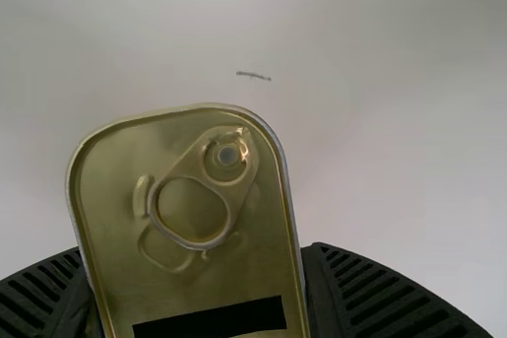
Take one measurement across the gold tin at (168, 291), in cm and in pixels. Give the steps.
Real size ≈ 5.5 cm
Opposite edges: (97, 306), (300, 266)
Apparent size = √((300 − 97)² + (306 − 266)²) = 207 px
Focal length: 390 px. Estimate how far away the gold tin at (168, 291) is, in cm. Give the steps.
Depth = focal length × real size / apparent size = 390 × 5.5 / 207 = 10.4 cm
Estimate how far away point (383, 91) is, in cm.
25.4
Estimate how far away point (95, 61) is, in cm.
22.1
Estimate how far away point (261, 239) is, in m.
0.10
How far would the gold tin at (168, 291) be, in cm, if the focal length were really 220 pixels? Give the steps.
Depth = focal length × real size / apparent size = 220 × 5.5 / 207 = 5.8 cm
